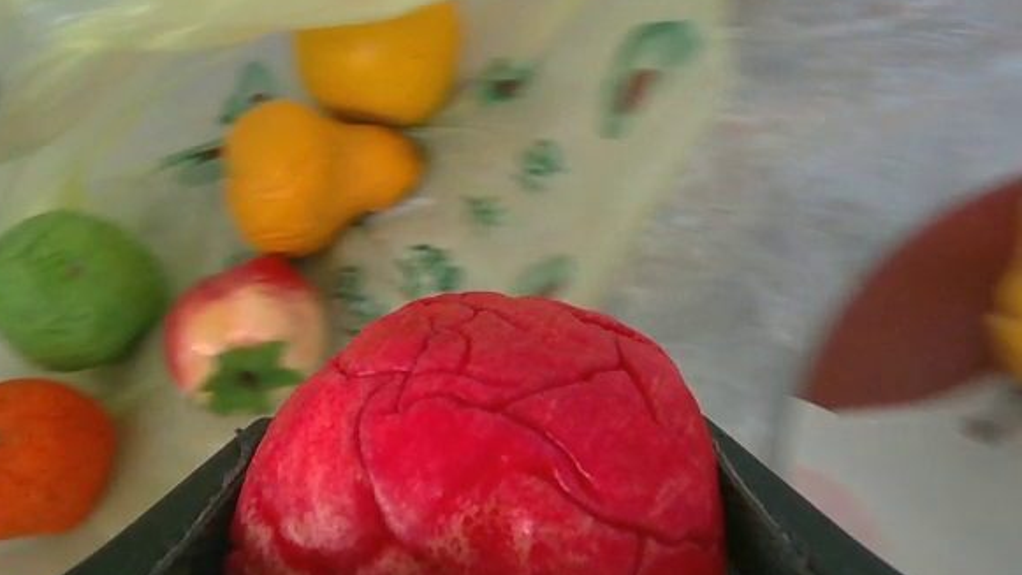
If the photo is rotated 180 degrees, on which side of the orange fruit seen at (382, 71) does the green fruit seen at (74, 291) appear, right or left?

right

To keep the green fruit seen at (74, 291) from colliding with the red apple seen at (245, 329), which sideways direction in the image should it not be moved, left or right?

right

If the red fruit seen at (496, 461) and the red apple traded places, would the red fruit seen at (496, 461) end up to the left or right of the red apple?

left

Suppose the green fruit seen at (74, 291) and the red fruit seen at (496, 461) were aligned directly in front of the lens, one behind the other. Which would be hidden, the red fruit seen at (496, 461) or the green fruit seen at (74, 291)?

the green fruit

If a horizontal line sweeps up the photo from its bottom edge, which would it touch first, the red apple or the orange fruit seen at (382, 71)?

the red apple

